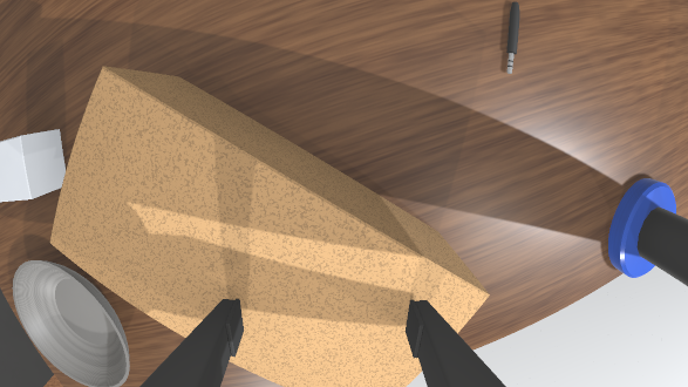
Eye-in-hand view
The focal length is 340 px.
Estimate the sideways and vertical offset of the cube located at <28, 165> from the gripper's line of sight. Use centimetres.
19.9 centimetres left, then 5.7 centimetres up.
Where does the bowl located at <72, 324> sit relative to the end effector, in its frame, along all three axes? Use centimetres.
23.6 centimetres left, then 9.9 centimetres down, then 8.0 centimetres forward.
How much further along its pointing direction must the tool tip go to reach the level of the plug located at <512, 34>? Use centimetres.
8.3 centimetres.
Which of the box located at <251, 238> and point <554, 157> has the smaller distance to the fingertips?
The box located at <251, 238>.
